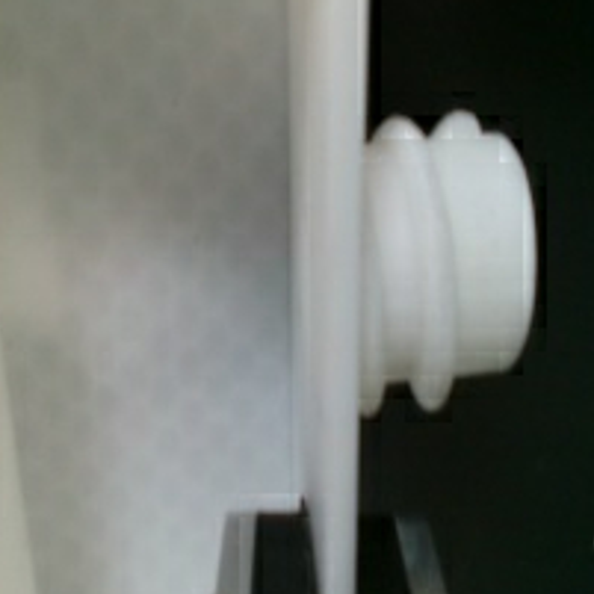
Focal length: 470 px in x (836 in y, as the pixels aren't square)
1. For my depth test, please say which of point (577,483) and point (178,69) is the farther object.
point (577,483)
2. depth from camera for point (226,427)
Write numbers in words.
eleven centimetres
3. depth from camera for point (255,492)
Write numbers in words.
twelve centimetres
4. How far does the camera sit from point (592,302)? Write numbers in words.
eleven centimetres
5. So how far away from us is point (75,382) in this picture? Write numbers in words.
eleven centimetres
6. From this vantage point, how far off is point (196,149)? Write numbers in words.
ten centimetres
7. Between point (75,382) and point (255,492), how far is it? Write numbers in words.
five centimetres
